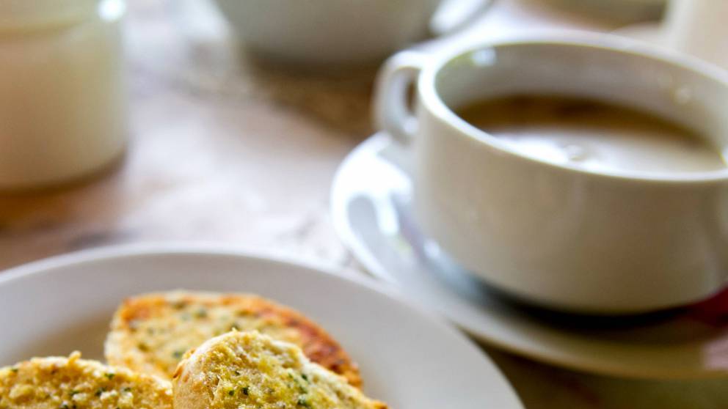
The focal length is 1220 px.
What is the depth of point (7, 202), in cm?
42.2
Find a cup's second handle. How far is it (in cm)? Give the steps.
Pixel: (397, 95)
Opposite edges: (393, 138), (401, 53)
Size in pixels = sqrt((401 - 393)**2 + (138 - 53)**2) = 85 px
Actual size ~ 2.8 cm
Depth = focal length * actual size / size in pixels = 1220 * 2.8 / 85 = 40.2 cm
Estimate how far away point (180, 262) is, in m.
0.36
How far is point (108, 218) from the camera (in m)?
0.42
